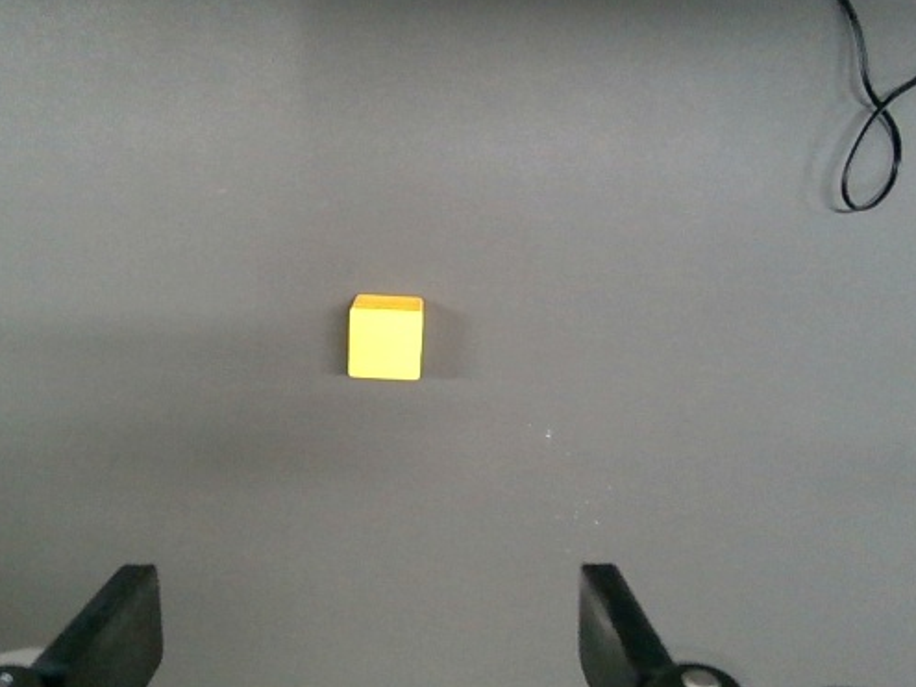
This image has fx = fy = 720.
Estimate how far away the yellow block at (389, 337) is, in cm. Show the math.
True span ~ 4.9 cm
Edge pixels: (350, 337), (420, 337)
Span in the image = 420 - 350 = 70 px
Depth = focal length * true span / span in the image = 720 * 4.9 / 70 = 50.4 cm
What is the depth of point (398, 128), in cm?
51.4
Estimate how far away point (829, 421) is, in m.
0.563
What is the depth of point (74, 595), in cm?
61.1
